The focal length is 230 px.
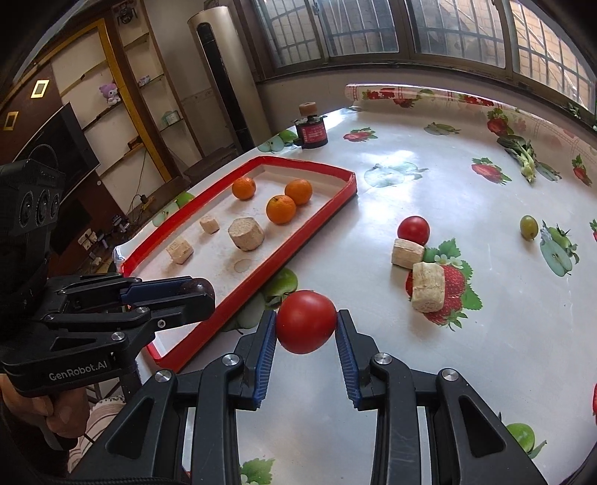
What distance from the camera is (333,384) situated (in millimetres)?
148

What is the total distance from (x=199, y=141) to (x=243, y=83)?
2.211 ft

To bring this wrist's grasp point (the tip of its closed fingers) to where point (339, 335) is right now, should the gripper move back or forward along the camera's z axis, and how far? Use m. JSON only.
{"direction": "back", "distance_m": 0.023}

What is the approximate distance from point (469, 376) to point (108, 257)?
1972mm

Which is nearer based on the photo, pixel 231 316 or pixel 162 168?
pixel 231 316

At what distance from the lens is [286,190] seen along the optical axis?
28.0 centimetres

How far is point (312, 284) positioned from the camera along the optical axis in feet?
0.691

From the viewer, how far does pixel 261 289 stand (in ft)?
0.723

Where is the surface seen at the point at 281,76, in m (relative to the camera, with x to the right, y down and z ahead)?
(-0.188, -1.509, 1.480)

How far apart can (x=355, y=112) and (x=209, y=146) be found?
1825 mm

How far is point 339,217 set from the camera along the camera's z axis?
0.865 ft

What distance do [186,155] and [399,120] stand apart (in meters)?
1.960

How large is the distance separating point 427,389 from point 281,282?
172 mm

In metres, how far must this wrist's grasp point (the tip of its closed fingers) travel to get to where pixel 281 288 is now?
0.090

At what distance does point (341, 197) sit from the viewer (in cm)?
25.2

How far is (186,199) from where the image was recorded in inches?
14.69

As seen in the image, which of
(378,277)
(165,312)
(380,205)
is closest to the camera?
(165,312)

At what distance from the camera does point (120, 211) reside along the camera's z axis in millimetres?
1542

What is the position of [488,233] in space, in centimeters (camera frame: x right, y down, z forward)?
(20.4, -2.6, 19.4)

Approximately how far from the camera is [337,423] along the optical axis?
127 mm

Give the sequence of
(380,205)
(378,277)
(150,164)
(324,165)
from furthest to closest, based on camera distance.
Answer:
(150,164)
(324,165)
(380,205)
(378,277)

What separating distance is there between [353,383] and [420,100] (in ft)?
2.131

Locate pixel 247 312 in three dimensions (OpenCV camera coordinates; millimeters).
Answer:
(-53, 52, 207)

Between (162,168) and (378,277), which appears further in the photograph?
(162,168)

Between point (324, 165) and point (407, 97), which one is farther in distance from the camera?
point (407, 97)

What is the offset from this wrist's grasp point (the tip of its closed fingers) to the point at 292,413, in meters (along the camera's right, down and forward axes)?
(-0.010, 0.077, 0.009)

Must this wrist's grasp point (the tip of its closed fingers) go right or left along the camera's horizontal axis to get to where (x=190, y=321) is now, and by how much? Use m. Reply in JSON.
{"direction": "left", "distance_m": 0.073}
